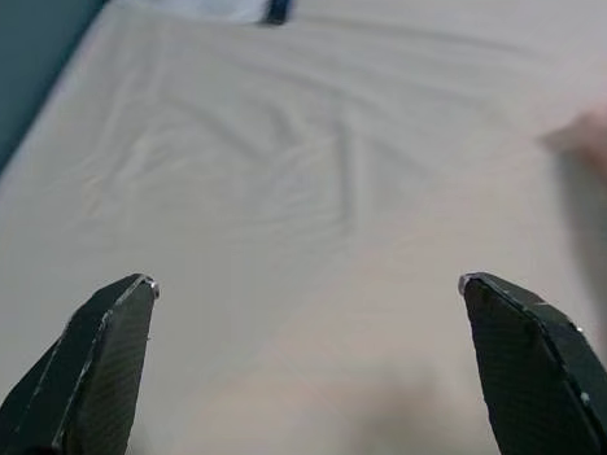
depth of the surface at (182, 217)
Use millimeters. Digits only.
555
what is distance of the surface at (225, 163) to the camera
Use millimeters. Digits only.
614
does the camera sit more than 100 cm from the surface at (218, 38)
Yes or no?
no
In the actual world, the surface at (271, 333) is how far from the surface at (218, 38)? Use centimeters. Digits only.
52.0
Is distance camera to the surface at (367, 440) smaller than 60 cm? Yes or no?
yes
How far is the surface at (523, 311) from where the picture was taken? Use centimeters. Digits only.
8.9
